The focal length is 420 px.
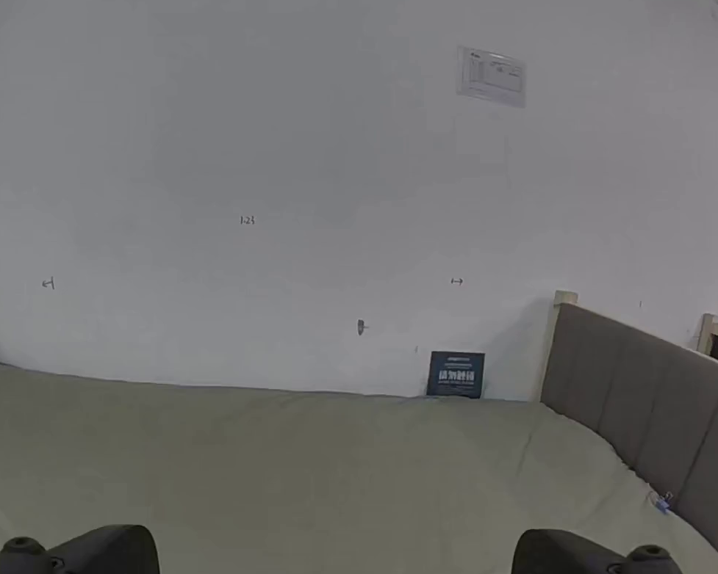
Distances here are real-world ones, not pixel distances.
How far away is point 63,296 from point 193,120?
0.66m

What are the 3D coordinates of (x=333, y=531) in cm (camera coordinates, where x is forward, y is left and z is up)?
(55.4, 3.6, -36.7)

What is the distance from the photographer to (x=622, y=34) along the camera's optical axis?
1148 millimetres

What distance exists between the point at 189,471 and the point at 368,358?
25.55 inches

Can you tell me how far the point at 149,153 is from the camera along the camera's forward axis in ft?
3.45

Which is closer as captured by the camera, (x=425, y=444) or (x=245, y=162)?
(x=425, y=444)

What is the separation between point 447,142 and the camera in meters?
1.15

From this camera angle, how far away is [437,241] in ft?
3.89

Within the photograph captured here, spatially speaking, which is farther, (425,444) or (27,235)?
(27,235)

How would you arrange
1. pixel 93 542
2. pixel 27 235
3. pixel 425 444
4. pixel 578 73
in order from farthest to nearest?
pixel 578 73 > pixel 27 235 > pixel 425 444 > pixel 93 542

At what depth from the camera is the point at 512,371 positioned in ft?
4.16

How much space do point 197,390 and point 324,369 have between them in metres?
0.37

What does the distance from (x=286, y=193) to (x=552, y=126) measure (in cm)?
83.9

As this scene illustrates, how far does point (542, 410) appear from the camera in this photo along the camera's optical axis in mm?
1068

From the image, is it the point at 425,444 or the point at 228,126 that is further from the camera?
the point at 228,126

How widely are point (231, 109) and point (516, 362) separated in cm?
113.6

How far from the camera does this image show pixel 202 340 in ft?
3.73

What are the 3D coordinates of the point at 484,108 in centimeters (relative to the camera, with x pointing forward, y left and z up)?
(114.6, -37.1, 53.6)

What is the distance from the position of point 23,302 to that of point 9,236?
221 millimetres

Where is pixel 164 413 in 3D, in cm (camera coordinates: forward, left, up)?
(88.5, 46.0, -29.1)

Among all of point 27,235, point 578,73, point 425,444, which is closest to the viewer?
point 425,444

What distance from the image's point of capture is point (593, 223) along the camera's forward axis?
1232 millimetres

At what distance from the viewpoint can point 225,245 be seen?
1115mm
